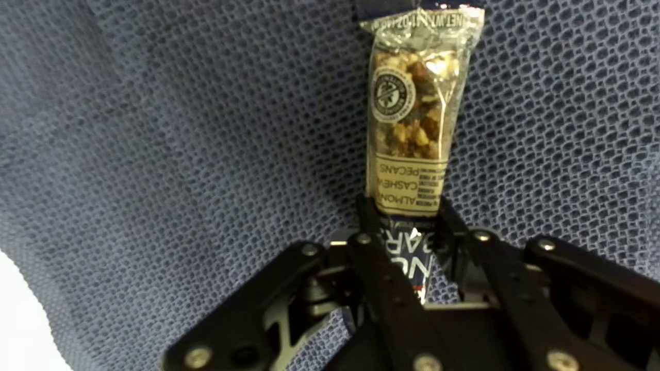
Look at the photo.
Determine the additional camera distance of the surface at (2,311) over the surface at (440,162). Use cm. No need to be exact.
9
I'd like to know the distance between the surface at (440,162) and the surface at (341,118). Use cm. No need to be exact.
5
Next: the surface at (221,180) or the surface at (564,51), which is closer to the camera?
surface at (564,51)
